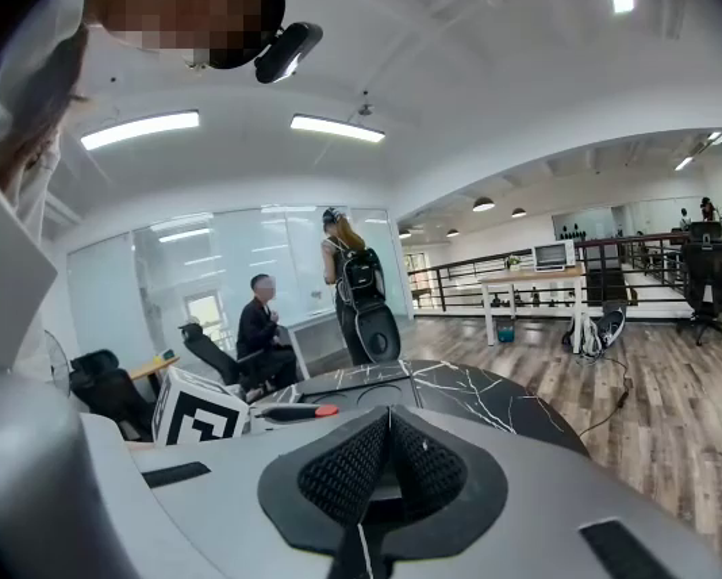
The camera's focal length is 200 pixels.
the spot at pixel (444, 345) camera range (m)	2.34
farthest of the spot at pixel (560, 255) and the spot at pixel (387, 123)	spot at pixel (387, 123)
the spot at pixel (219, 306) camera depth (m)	2.54
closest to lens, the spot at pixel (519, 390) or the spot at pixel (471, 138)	spot at pixel (519, 390)
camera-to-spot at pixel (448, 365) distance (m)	0.51
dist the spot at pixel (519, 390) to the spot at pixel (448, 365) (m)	0.22
